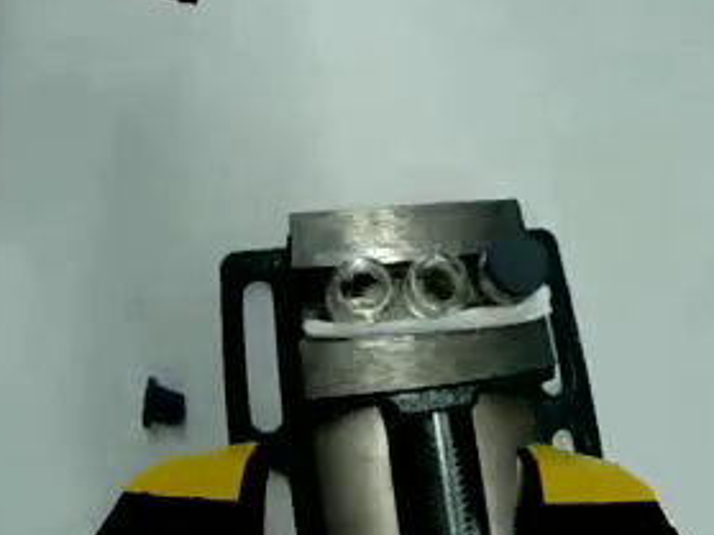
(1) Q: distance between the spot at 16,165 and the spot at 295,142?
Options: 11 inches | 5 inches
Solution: 5 inches
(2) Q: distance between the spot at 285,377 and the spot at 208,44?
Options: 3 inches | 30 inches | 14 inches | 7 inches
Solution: 7 inches
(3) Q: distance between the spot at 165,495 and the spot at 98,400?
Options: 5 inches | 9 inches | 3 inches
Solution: 5 inches
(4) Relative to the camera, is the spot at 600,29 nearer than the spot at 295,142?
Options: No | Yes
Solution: No
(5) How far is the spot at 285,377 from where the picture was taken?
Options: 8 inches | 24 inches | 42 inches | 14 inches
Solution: 8 inches
